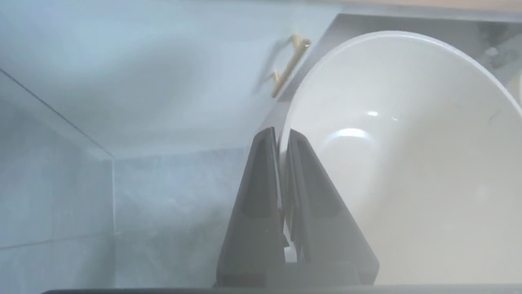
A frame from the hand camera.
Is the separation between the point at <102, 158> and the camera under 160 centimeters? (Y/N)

Y

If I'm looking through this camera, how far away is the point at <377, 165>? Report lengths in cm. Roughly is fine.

~17 centimeters

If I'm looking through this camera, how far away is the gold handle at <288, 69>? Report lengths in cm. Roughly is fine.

~36 centimeters

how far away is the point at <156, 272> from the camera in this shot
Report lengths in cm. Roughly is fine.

~83 centimeters

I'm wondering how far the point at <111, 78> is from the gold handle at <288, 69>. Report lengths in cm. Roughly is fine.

~23 centimeters

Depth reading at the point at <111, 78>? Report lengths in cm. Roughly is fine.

~33 centimeters

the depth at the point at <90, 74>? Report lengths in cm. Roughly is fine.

~31 centimeters

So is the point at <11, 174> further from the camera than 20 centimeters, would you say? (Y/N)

Y

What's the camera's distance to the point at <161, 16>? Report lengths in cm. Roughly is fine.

~24 centimeters

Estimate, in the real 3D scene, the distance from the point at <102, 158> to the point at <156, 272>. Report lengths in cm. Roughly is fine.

~39 centimeters

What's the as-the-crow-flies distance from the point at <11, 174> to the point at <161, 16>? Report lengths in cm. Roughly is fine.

~35 centimeters

